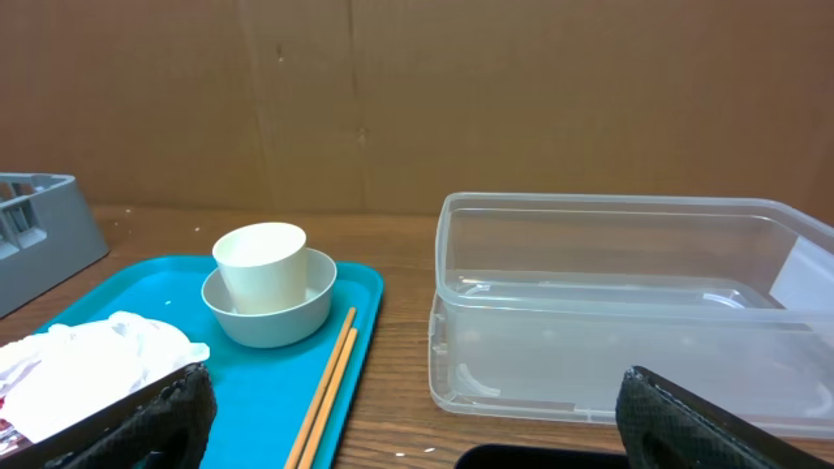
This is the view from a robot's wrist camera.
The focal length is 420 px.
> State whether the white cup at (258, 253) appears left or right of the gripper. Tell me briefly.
Left for the white cup at (258, 253).
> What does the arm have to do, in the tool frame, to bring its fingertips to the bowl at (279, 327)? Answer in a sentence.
The TCP reaches the bowl at (279, 327) after a tool-frame translation of 112 millimetres to the left, 146 millimetres down and 213 millimetres forward.
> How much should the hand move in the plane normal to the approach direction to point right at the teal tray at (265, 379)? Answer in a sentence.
Move 121 millimetres to the left and 179 millimetres down.
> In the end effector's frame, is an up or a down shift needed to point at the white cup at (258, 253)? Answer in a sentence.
Go down.
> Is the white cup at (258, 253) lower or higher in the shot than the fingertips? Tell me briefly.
The white cup at (258, 253) is higher in the shot.
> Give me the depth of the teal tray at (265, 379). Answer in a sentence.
I'd estimate 341 millimetres.
